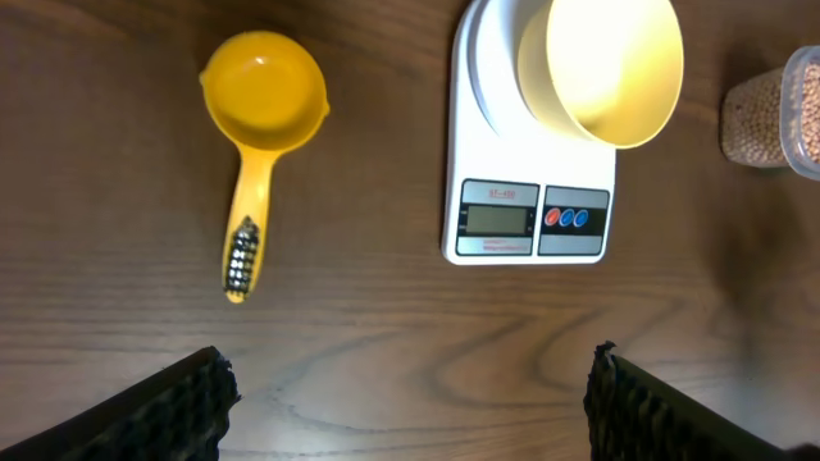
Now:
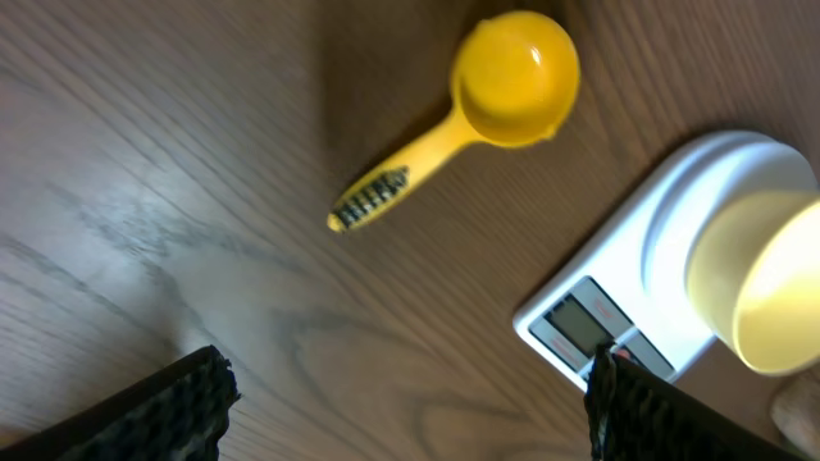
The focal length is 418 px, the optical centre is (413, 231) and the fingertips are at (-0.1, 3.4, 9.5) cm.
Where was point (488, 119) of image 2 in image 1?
[280, 133]
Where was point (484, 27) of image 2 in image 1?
[207, 78]
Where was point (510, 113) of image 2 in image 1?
[295, 116]
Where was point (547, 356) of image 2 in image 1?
[495, 261]
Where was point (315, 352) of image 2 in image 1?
[312, 398]
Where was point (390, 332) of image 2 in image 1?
[354, 340]
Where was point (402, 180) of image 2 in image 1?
[253, 227]
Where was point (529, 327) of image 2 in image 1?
[457, 251]
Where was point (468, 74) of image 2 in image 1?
[239, 116]
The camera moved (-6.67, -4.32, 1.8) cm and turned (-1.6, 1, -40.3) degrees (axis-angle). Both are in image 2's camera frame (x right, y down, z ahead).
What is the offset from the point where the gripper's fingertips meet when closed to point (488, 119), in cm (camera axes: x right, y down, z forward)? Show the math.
Same point in image 1: (280, 133)
Lens distortion: small
With the camera's turn undone = (280, 133) rotated by (1.6, -1, 40.3) degrees = (372, 55)
Disparity in x = 372 - 488 = -116 px
Pixels from centre = 372 - 413 = -41 px
Depth = (focal length * move right - pixels from centre * move ahead) / disparity = (418 * (-6.67) - (-41) * 1.8) / (-116) = (-2788.06 - (-73.8)) / (-116) = -2714.26 / (-116) = 23.4 cm
Right of the camera = (x - centre x) * depth / focal length = (488 - 413) * 23.4 / 418 = 4.2 cm
Down from the camera = (y - centre y) * depth / focal length = (119 - 231) * 23.4 / 418 = -6.3 cm
Offset = (right, down, depth) - fingertips = (4.2, -6.3, 23.4) - (-0.1, 3.4, 9.5) = (4.3, -9.7, 13.9) cm
Would closing now pinch that exact spot? no
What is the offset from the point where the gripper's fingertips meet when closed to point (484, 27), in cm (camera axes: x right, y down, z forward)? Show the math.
Same point in image 1: (207, 78)
Lens distortion: small
With the camera's turn undone = (207, 78) rotated by (1.6, -1, 40.3) degrees = (351, -37)
Disparity in x = 351 - 484 = -133 px
Pixels from centre = 351 - 413 = -62 px
Depth = (focal length * move right - pixels from centre * move ahead) / disparity = (418 * (-6.67) - (-62) * 1.8) / (-133) = (-2788.06 - (-111.6)) / (-133) = -2676.46 / (-133) = 20.1 cm
Right of the camera = (x - centre x) * depth / focal length = (484 - 413) * 20.1 / 418 = 3.4 cm
Down from the camera = (y - centre y) * depth / focal length = (27 - 231) * 20.1 / 418 = -9.8 cm
Offset = (right, down, depth) - fingertips = (3.4, -9.8, 20.1) - (-0.1, 3.4, 9.5) = (3.5, -13.2, 10.6) cm
Would closing now pinch that exact spot? no
